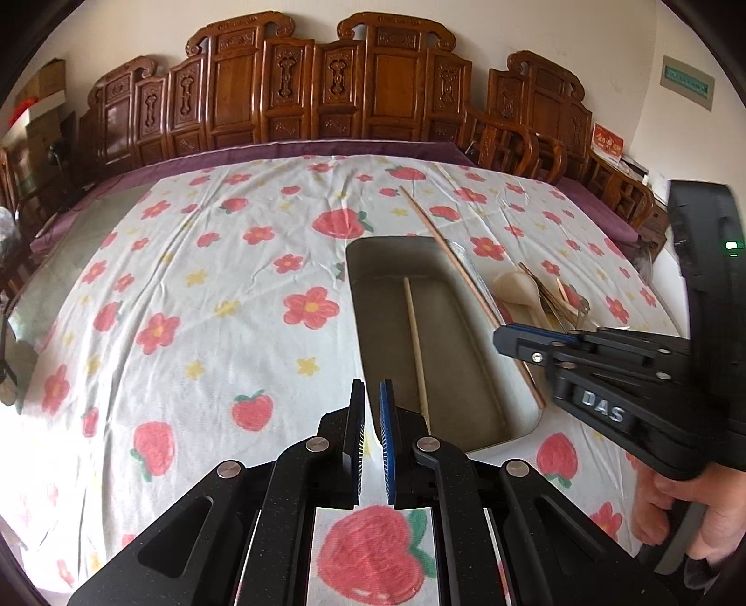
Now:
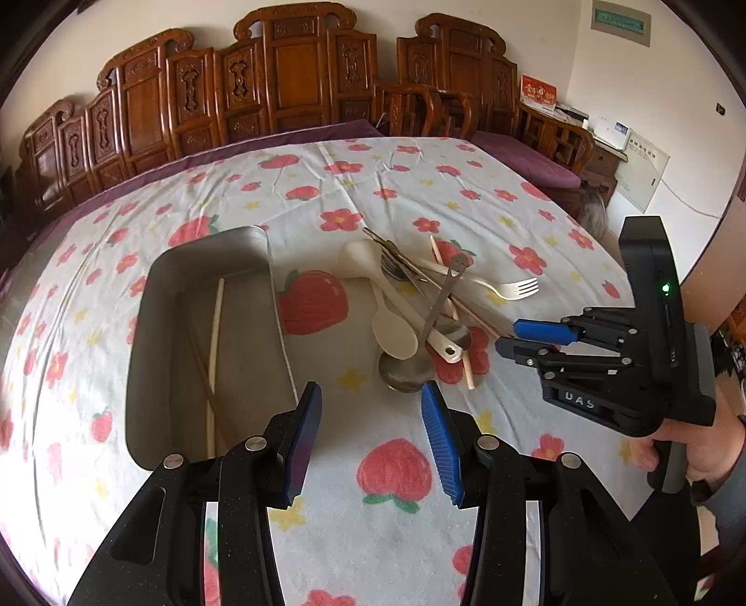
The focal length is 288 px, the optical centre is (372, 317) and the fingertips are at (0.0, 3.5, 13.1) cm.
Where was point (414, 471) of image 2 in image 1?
[568, 457]
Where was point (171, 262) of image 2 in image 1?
[360, 251]
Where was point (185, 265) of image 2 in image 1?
[368, 257]
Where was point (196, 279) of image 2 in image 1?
[369, 274]
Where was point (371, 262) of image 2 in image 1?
[534, 294]
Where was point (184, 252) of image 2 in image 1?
[375, 244]
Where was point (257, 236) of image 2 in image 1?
[446, 248]
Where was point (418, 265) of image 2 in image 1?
[559, 303]
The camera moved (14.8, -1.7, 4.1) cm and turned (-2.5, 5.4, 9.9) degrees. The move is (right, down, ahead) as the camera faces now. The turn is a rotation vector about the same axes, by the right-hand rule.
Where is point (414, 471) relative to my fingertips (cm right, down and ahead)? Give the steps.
Same point in image 1: (568, 457)
Lens distortion: too large to triangulate
Estimated depth ≈ 17.2 cm
Right of the camera ≈ 2.8 cm
Down from the camera ≈ 10.4 cm
Offset = (right, down, depth) − fingertips = (2.8, 10.4, 17.2) − (0.0, 3.5, 13.1) = (2.8, 6.9, 4.1) cm
Between the fingers? no
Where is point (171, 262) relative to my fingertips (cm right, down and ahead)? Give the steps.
Same point in image 1: (360, 251)
Lens distortion: too large to triangulate
Estimated depth ≈ 22.9 cm
Right of the camera ≈ -19.9 cm
Down from the camera ≈ -5.4 cm
Offset = (right, down, depth) − fingertips = (-19.9, -5.4, 22.9) − (0.0, 3.5, 13.1) = (-19.9, -8.9, 9.8) cm
Between the fingers? no
